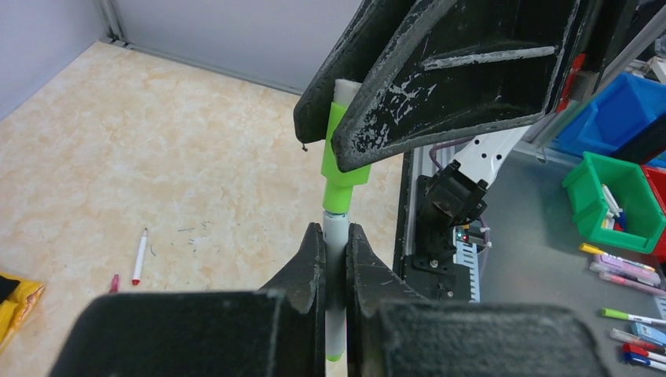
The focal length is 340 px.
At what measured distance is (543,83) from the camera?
4.34 inches

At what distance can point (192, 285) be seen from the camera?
0.480 m

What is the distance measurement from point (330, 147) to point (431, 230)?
51.8 cm

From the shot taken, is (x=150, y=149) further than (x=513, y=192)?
No

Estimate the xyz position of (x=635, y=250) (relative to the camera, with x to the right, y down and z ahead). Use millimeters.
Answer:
(561, 118, 633)

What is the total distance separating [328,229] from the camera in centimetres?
11.7

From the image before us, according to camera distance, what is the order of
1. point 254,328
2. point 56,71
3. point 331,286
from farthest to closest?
point 56,71, point 331,286, point 254,328

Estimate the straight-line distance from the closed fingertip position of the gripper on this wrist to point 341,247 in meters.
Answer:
0.032

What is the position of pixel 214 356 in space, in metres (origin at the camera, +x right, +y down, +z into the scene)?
(-0.011, 0.015, 0.031)

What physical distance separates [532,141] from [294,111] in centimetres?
83.9

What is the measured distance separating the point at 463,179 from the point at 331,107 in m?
0.426

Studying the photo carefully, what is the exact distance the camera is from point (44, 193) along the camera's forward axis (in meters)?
0.516

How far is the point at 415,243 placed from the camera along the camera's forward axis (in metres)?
0.577

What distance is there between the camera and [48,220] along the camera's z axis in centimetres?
49.4

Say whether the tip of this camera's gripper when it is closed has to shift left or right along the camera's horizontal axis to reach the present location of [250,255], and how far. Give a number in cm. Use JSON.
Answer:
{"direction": "left", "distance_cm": 13.5}

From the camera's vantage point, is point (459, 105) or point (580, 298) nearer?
point (459, 105)

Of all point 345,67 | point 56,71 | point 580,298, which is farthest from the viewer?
point 56,71

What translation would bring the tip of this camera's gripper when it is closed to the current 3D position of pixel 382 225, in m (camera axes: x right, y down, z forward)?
(0.078, 0.045, 0.451)

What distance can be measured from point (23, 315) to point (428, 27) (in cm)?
56.6

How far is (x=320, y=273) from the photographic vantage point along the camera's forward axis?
97 mm

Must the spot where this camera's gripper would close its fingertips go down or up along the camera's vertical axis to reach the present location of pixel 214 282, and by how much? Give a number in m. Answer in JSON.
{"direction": "down", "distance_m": 0.116}

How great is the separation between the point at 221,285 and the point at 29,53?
0.565 m

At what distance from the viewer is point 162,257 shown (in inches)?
19.47

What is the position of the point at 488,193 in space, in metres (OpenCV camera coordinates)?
(0.303, 0.010, 0.683)

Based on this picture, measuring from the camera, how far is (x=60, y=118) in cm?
60.2

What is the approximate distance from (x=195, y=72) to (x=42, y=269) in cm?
46.6

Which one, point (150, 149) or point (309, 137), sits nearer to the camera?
point (309, 137)
